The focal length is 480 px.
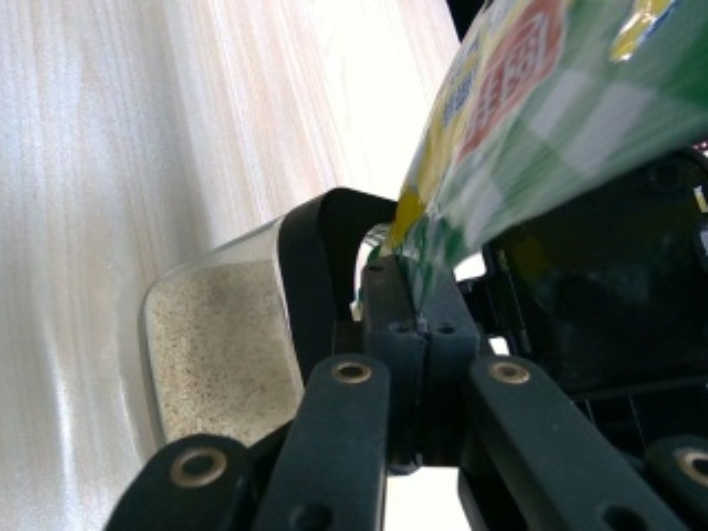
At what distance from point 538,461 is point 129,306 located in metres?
0.141

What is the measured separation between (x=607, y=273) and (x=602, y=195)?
0.085ft

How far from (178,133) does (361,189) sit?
0.442 ft

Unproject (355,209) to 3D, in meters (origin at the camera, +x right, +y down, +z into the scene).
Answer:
(0.000, -0.013, 0.114)

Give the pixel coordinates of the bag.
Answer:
[580,100]

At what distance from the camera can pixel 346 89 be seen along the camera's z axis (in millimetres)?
329

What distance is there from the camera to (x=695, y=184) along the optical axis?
0.145 meters

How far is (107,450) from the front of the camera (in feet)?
0.456

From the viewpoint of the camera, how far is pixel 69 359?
0.138m

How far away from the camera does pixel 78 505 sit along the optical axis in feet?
0.424

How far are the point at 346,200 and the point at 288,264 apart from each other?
2.4 centimetres

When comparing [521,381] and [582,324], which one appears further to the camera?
[582,324]

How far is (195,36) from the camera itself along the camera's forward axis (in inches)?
8.78

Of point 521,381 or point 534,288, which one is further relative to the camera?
point 534,288

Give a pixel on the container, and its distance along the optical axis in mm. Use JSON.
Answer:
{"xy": [213, 357], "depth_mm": 139}

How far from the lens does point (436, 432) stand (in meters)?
0.081

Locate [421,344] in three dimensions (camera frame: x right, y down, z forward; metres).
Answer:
(0.011, 0.013, 0.077)

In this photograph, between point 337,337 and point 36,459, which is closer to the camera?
point 337,337

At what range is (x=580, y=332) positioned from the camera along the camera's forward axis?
6.29 inches
